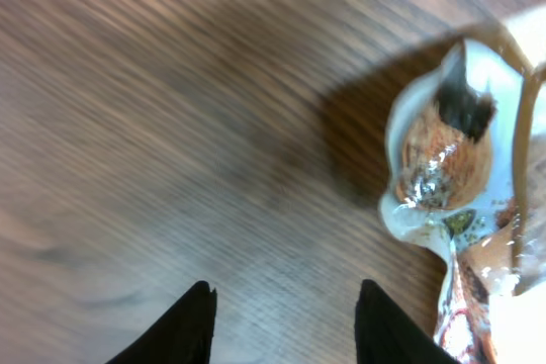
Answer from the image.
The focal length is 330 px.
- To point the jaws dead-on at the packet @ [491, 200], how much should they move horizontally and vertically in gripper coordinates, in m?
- right 0.063 meters; up 0.025 meters
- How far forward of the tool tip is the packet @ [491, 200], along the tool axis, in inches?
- 0.5 inches
